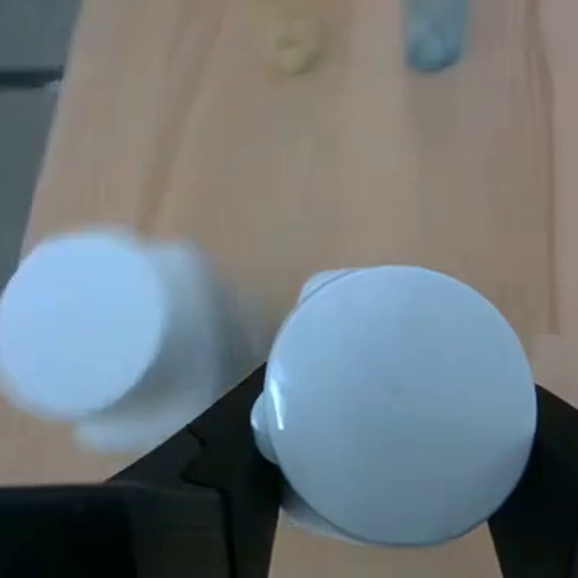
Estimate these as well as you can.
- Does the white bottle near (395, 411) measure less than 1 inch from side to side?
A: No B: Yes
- A
